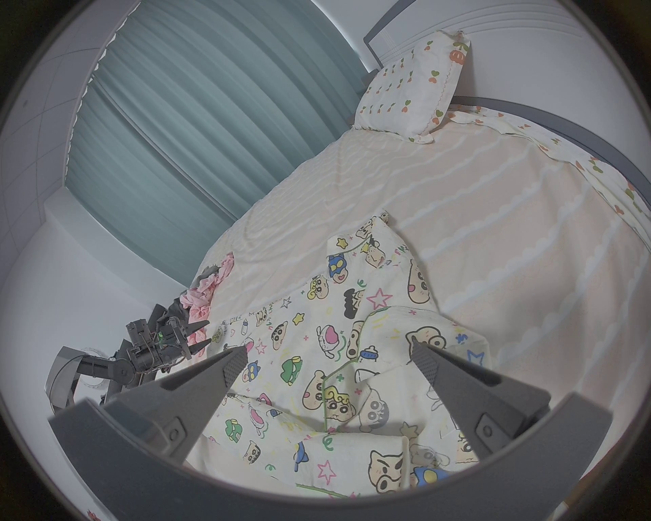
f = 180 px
From the look of it, the spot at 188,309 is 72.3 cm from the camera.
The z-distance from the camera to the spot at 467,307 is 15.4 cm.
The spot at 333,173 and the spot at 284,257 are 38.4 cm apart.
Weighing the spot at 425,256 against the spot at 284,257 for camera distance, the nearer is the spot at 425,256.
The spot at 333,173 sits 61.4 cm from the camera.
Seen from the camera, the spot at 373,152 lies at a depth of 51.4 cm.
The spot at 281,180 has a depth from the camera of 140.6 cm.
